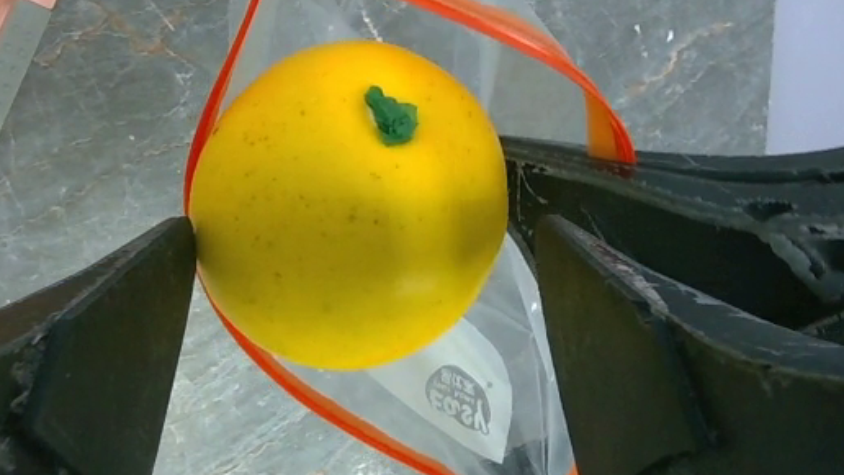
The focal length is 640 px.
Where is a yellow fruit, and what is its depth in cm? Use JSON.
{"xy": [347, 246], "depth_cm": 13.0}
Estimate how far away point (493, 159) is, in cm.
15.0
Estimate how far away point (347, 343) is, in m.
0.14
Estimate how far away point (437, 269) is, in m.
0.14
